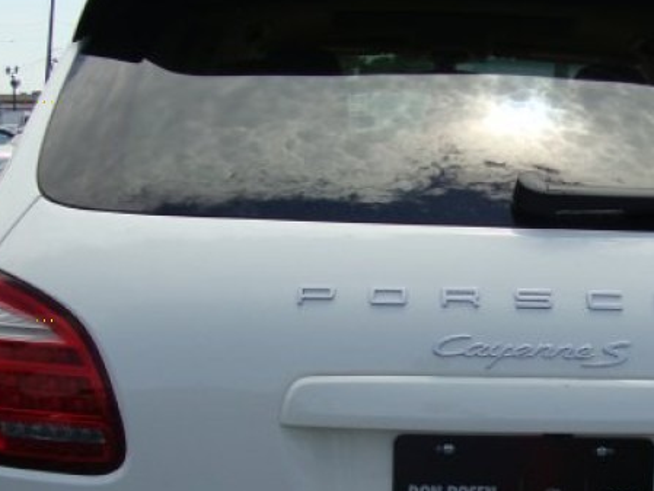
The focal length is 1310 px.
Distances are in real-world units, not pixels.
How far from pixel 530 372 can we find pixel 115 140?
2.58 feet

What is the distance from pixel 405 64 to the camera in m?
2.25

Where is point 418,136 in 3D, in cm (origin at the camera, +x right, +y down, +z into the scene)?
(15, -17, 213)

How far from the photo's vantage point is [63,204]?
2118 millimetres

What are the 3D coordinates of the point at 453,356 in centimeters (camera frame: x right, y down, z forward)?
(18, 16, 186)

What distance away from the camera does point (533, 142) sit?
2115mm

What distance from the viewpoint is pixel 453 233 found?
1959mm

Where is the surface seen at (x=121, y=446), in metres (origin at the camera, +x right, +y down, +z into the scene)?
(-0.29, 0.29, 1.93)

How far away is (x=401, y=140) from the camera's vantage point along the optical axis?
2.12m

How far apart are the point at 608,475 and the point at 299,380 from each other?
1.53 ft

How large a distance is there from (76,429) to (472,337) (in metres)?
0.59

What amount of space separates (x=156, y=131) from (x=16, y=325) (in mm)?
390

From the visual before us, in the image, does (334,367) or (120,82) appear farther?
(120,82)

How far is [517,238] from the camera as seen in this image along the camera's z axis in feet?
6.42

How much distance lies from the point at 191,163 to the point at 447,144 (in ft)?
1.33

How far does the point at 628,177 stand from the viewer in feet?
6.75

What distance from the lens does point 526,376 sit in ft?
6.05

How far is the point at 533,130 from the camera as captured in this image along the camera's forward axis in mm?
2134

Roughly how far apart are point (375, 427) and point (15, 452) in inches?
21.2
